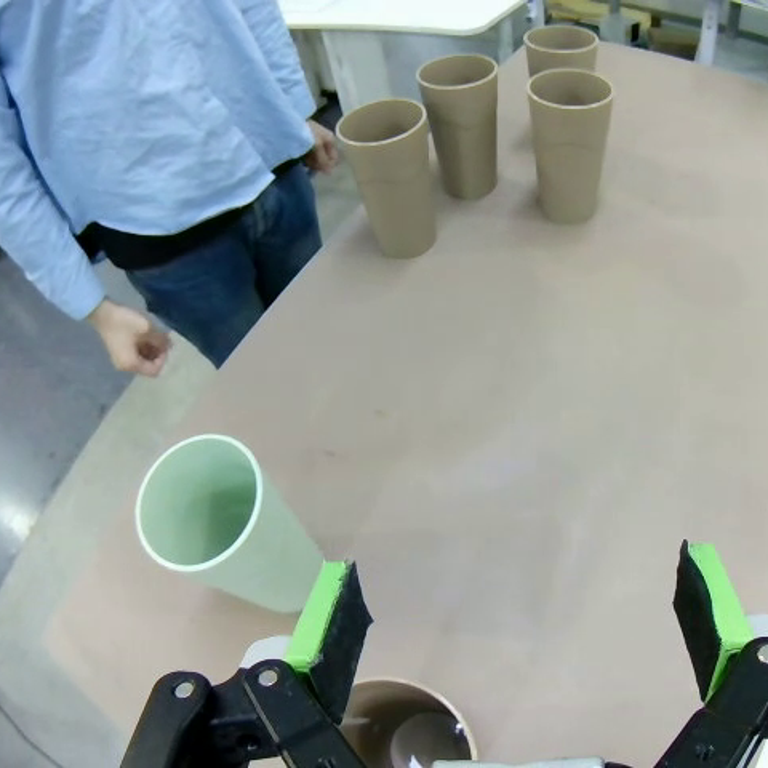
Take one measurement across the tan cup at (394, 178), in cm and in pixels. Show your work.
Real span ≈ 7.3 cm
Endpoints: (360, 191), (429, 166)
Span in pixels = √((429 - 360)² + (191 - 166)²) = 73 px
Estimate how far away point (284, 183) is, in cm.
81.5
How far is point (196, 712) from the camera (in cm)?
7.8
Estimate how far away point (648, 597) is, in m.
0.410
